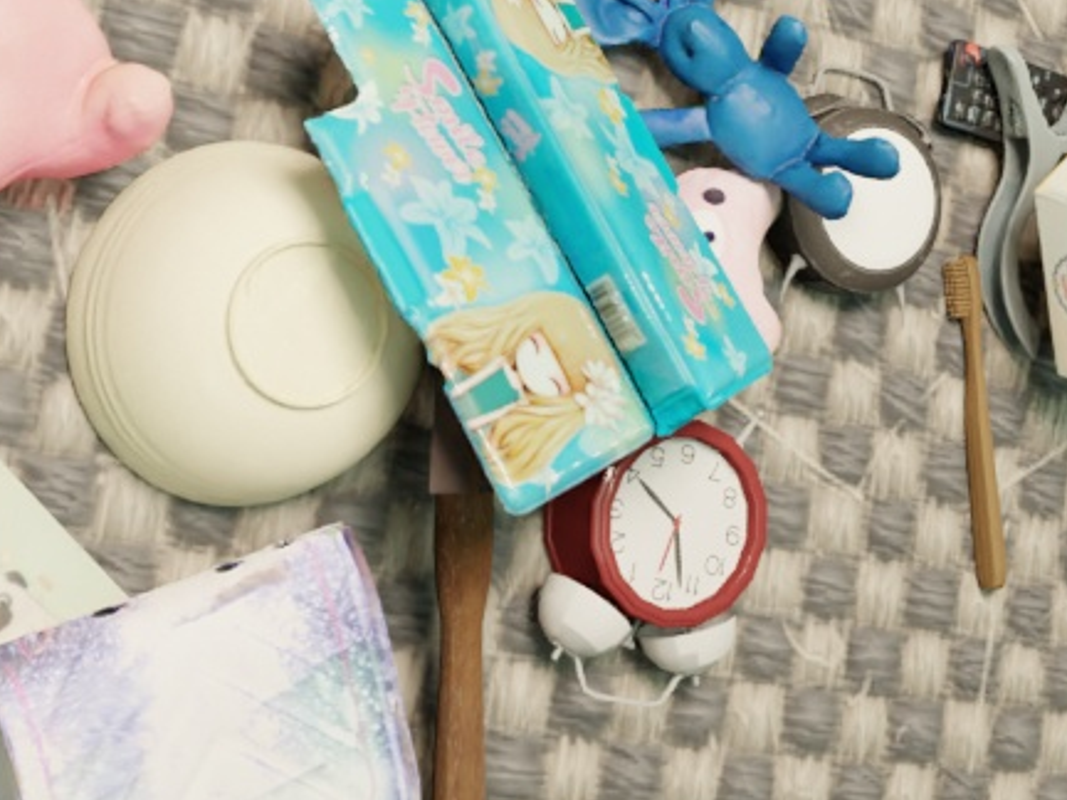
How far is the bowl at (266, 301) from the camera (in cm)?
91.2
